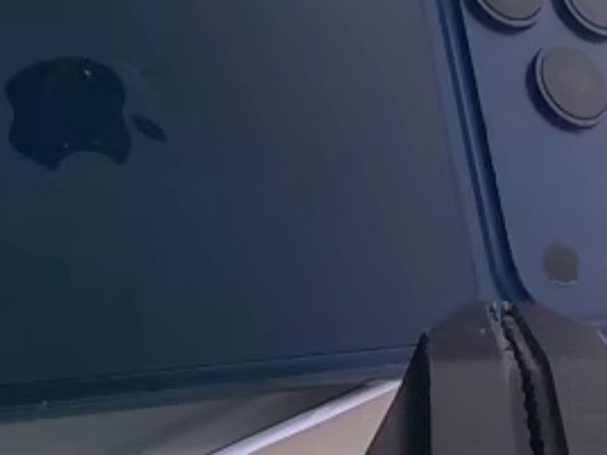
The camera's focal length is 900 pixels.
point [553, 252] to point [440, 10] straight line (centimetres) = 4.7
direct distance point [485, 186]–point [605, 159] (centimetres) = 2.8
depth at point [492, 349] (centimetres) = 7.8
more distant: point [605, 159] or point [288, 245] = point [605, 159]
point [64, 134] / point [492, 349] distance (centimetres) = 7.7
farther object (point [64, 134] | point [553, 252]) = point [553, 252]
